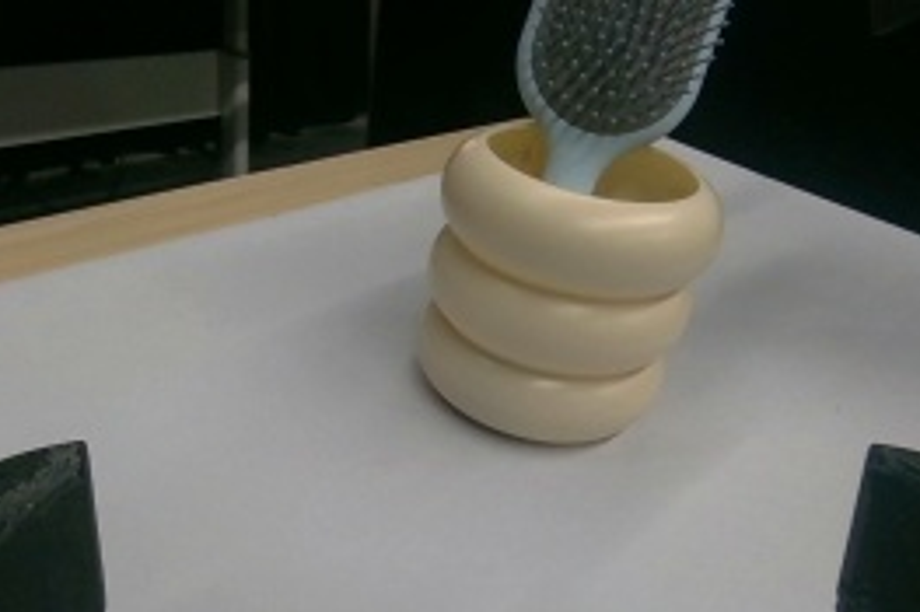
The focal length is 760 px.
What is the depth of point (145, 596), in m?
0.223
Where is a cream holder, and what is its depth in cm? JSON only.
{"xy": [564, 271], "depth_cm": 25.0}
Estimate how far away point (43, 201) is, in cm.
185.1
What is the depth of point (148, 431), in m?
0.277
